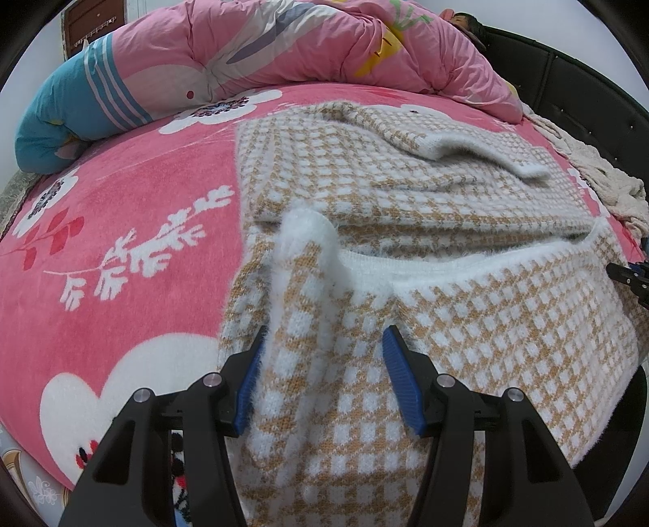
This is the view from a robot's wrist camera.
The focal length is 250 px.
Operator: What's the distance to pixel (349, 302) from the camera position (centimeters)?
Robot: Approximately 11.4 centimeters.
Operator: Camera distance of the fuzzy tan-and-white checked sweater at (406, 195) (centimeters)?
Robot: Estimated at 14.9 centimeters.
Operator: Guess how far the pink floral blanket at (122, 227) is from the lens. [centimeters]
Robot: Roughly 17.2 centimeters from the viewpoint.
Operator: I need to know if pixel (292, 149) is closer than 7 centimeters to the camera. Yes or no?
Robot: No
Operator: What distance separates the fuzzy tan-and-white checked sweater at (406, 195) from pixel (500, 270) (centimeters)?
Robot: 7.6 centimeters or so.
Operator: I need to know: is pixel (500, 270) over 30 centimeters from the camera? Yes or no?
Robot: No
